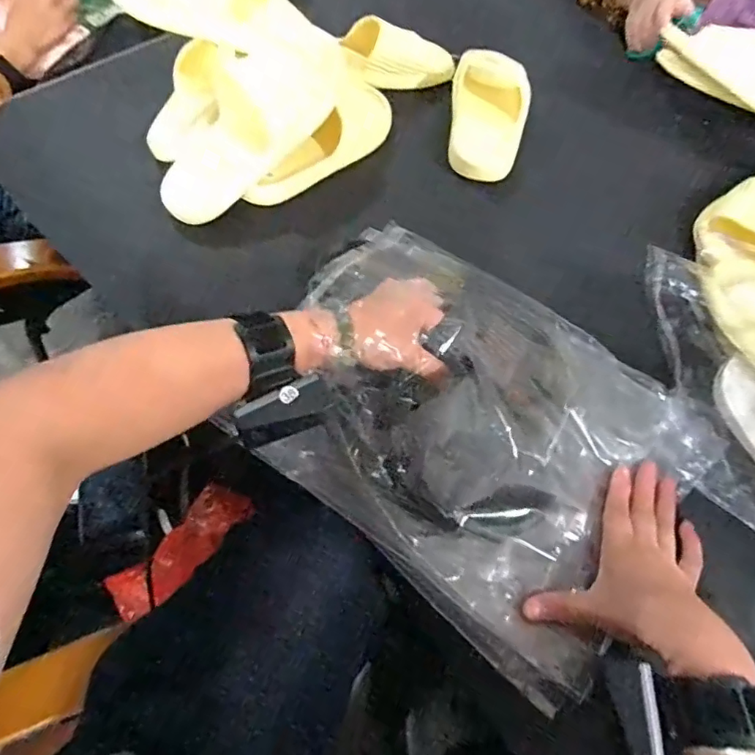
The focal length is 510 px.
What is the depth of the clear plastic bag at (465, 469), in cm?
43.9
